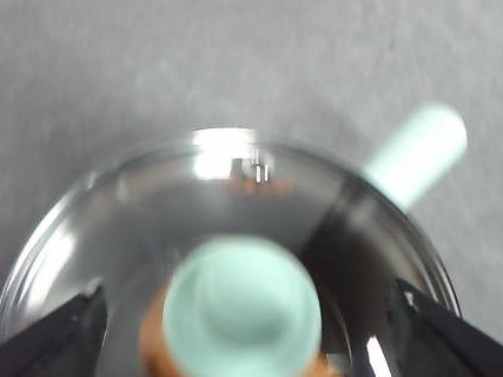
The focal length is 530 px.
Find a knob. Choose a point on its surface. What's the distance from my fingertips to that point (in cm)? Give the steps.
Where the fingertips would meet: pixel (252, 298), depth ≈ 12.3 cm
Knob: pixel (242, 316), depth ≈ 14.4 cm
Forward = object depth - fingertip depth = 14.4 - 12.3 = 2.1 cm
Right of the fingertips ≈ -0.3 cm
Down from the fingertips ≈ 1.0 cm
Total distance = sqrt(forward^2 + right^2 + down^2) = sqrt(2.1^2 + (-0.3)^2 + 1.0^2) = 2.3 cm
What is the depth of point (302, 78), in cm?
42.7
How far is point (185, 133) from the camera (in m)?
0.389
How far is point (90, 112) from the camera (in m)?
0.390
